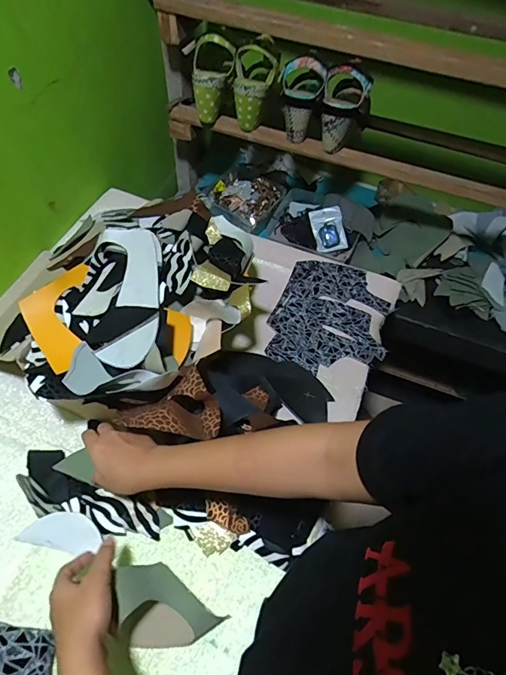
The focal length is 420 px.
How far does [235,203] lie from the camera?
969 mm

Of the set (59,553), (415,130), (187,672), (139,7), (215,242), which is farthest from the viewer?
(415,130)

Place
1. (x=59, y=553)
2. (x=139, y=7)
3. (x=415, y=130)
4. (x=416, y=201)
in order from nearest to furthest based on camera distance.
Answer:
(x=59, y=553) < (x=139, y=7) < (x=415, y=130) < (x=416, y=201)

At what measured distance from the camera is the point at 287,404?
64.1 cm

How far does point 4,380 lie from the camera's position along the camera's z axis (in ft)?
2.098

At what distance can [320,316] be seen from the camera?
73.7 centimetres

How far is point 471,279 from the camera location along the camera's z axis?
94.7 cm

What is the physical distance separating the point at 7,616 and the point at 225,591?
0.246 meters

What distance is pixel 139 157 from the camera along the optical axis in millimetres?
933

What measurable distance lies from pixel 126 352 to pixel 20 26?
18.13 inches

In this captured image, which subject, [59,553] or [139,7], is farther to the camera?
[139,7]

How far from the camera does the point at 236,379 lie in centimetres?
64.3

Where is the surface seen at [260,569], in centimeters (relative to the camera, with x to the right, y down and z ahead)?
(0.9, 28.5, 52.0)

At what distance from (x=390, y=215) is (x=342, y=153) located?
12.24 inches

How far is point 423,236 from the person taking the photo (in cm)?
96.7

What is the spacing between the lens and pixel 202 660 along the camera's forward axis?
0.469 meters

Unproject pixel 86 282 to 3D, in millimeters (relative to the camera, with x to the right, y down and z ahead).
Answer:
(-236, -77, 598)

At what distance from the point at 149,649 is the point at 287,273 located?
1.907ft

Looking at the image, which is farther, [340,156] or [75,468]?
[340,156]

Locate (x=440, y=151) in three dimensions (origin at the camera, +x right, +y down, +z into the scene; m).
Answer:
(0.375, -0.372, 0.844)

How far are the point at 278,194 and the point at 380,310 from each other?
0.421 meters

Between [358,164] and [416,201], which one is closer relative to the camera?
[358,164]

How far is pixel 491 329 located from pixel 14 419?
88.7 cm
